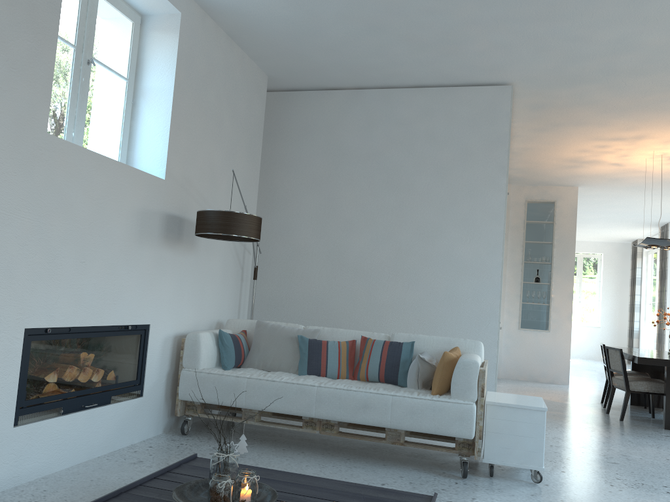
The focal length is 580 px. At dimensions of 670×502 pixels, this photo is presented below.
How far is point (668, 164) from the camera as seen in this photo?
25.6 feet

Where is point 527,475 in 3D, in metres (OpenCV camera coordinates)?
(1.29, 1.46, 3.89)

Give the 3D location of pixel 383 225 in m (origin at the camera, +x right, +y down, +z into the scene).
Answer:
(0.47, -0.32, 5.66)

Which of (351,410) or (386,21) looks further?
(386,21)

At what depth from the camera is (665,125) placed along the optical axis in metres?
6.28

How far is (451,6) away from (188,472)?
350 cm

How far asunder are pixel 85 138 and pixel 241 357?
1.96 metres

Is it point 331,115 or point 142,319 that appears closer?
point 142,319

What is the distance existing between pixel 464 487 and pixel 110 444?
2227 mm

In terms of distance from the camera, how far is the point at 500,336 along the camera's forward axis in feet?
31.3

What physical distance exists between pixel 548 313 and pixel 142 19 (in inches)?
300

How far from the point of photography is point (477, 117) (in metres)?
5.50

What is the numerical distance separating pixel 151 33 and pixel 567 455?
14.8 feet

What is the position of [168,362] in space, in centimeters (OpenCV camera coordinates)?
(-123, 77, 428)

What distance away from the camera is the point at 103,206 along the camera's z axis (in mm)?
3498

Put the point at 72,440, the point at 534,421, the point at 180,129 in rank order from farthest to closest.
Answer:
the point at 180,129
the point at 534,421
the point at 72,440

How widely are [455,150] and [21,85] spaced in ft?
12.5

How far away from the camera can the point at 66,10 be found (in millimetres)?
3552

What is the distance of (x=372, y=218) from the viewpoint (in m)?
5.69

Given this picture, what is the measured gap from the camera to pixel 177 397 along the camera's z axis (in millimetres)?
4289

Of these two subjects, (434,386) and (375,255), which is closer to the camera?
(434,386)

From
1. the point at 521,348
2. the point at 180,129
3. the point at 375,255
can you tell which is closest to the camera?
the point at 180,129

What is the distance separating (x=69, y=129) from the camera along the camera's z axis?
3.62 metres
